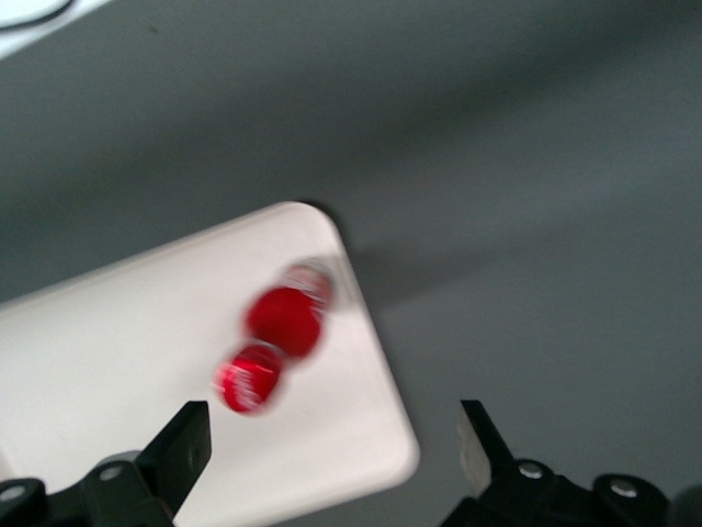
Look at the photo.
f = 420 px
Q: Measure the straight-line distance from the tray seen at (111,363) to the spot at (630,435).
A: 47.4 centimetres
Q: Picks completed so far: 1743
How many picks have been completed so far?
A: 1743 picks
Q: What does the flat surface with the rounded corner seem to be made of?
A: Smooth plastic, by the look of it
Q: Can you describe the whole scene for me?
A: A white tray with rounded corners sits on a dark grey surface, and a blurry red object that looks like a small Coke bottle lies on it. Two black gripper fingers with screws reach in from the bottom corners. A bit of something white with a dark line shows at the top left.
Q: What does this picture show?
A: A robot gripper's view of a small red bottle-like object lying on a white tray over a grey surface.
Q: Depth ordering question: the tray seen at (111,363) in front of the bottle seen at (272,344) relative to the camera?
A: No
